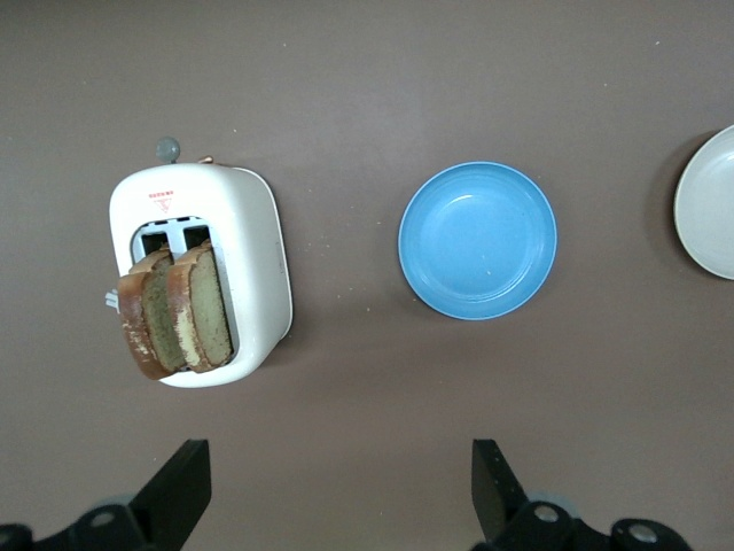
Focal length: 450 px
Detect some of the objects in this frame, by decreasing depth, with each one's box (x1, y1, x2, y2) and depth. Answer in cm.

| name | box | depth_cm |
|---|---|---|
| blue plate | [398, 162, 557, 320] | 57.3 |
| white plate | [674, 126, 734, 279] | 55.7 |
| white toaster | [110, 163, 292, 388] | 41.6 |
| bread slice | [167, 240, 233, 373] | 37.6 |
| bread slice | [118, 247, 185, 379] | 37.0 |

